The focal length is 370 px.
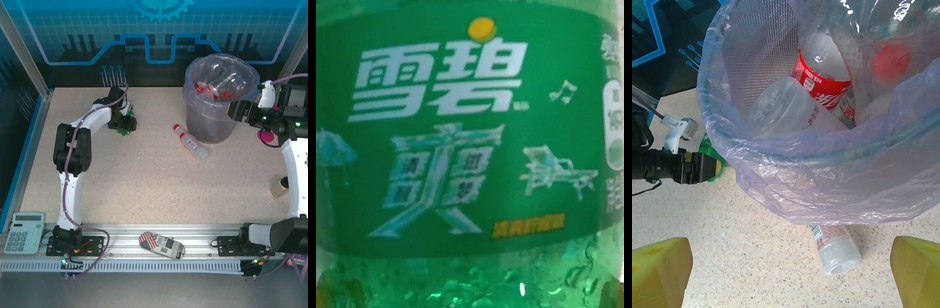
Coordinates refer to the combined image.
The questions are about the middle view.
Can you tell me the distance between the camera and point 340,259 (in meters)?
0.07

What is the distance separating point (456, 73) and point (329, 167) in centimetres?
2.8

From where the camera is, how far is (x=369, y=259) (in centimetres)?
6.4

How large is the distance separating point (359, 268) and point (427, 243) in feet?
0.05

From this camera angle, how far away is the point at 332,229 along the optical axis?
0.223ft

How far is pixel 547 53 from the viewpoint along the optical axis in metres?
0.06

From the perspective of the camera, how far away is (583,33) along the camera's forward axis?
68 mm

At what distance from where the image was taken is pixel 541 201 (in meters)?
0.06

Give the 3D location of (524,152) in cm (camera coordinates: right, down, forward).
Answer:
(0.9, 0.0, 6.3)

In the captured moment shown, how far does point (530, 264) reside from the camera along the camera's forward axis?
0.211ft

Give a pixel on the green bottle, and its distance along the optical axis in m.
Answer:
[458, 176], 0.061 m

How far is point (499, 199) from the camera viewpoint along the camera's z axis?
0.204 ft

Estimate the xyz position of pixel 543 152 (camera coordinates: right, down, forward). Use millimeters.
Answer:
(13, 0, 64)
